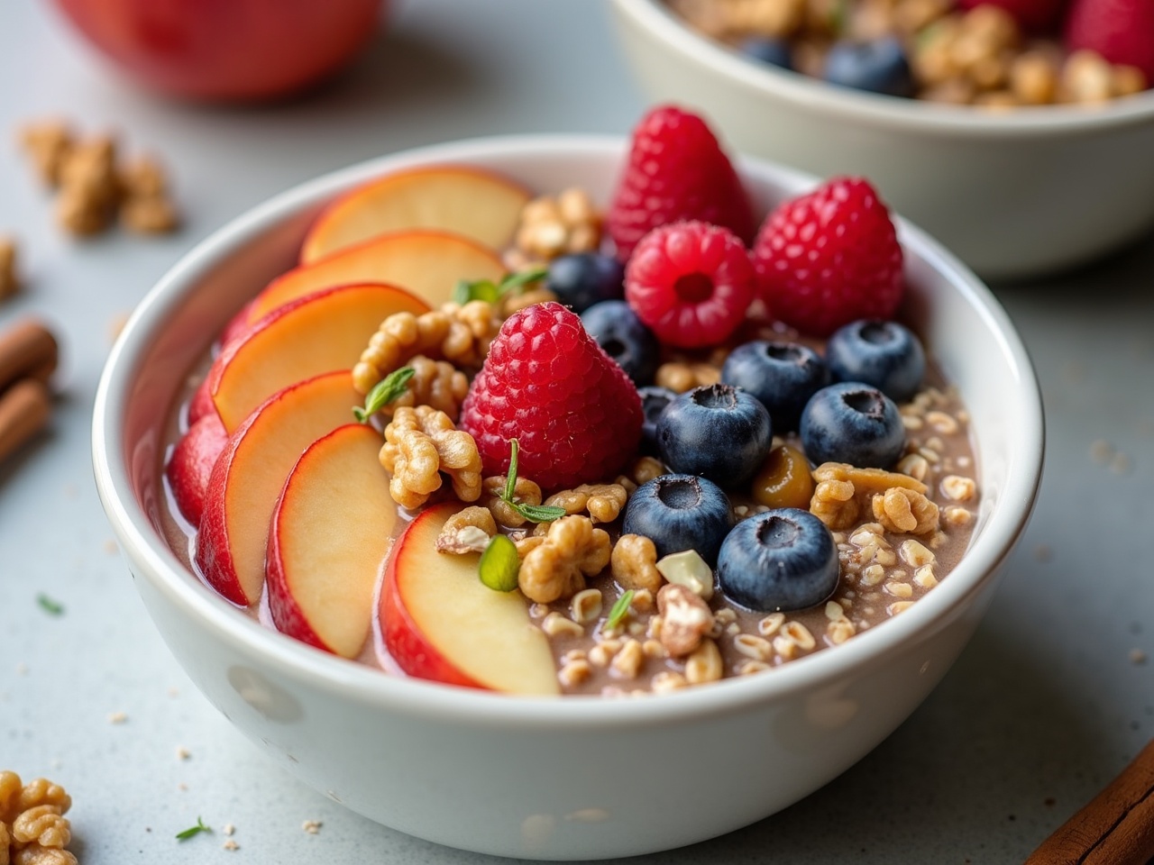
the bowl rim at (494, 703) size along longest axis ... 13.2 cm.
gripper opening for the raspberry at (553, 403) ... 2.4 cm.
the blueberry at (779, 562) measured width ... 1.7 cm.
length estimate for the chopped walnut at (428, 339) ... 2.4 cm.
